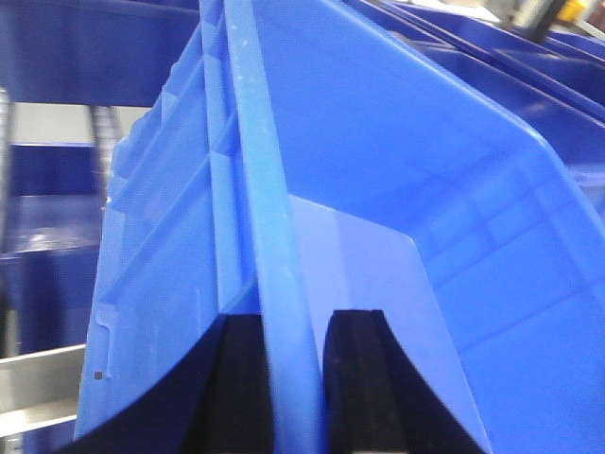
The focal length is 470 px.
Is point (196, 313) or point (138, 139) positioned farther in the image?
point (138, 139)

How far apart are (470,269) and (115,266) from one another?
29.0 cm

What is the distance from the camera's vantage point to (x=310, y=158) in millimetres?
380

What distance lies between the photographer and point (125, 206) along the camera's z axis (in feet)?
1.007

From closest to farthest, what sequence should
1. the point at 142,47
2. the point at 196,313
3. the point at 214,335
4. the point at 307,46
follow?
the point at 214,335
the point at 196,313
the point at 307,46
the point at 142,47

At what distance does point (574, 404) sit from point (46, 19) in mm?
659

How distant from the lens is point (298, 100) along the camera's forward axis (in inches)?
13.36

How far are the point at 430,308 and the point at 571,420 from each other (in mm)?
128

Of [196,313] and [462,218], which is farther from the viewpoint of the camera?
[462,218]

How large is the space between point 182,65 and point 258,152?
0.140 m

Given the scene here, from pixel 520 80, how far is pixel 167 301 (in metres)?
0.865

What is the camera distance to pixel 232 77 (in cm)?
19.3

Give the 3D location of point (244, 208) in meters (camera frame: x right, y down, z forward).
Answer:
(-0.015, 0.001, 0.152)

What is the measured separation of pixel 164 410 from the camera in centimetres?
7.3

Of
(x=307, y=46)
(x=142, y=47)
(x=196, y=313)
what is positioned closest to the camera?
(x=196, y=313)

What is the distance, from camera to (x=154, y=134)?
0.294 m

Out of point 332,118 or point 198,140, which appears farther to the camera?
point 332,118

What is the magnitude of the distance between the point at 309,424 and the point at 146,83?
2.221 feet

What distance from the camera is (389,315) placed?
1.240ft

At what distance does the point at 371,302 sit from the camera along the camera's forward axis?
1.223 feet

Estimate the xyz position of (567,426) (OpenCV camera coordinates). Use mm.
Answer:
(190, 151, 322)

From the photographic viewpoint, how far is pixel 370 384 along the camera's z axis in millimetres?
84

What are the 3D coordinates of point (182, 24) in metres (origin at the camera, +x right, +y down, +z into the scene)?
(-0.151, -0.253, 0.651)
